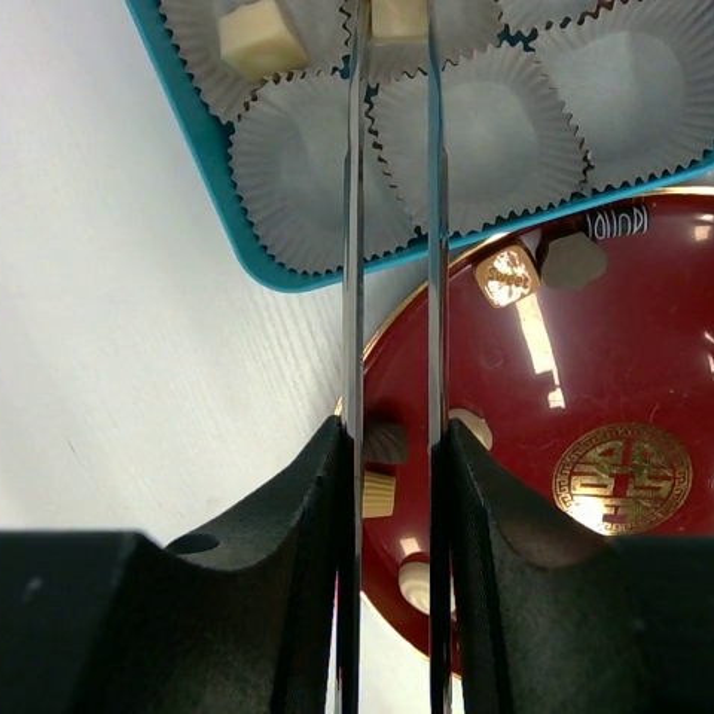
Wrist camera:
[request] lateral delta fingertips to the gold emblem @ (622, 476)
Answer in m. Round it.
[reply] Right: 0.12m.
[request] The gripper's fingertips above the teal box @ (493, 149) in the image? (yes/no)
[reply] No.
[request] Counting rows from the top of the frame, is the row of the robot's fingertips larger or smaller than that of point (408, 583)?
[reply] Smaller.
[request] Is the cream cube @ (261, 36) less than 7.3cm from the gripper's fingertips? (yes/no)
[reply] No.
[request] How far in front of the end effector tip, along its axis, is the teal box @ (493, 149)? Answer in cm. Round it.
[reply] Roughly 14cm.
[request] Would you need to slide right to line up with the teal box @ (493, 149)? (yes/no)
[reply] Yes.
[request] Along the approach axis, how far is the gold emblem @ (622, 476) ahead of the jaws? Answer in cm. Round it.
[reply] Roughly 6cm.
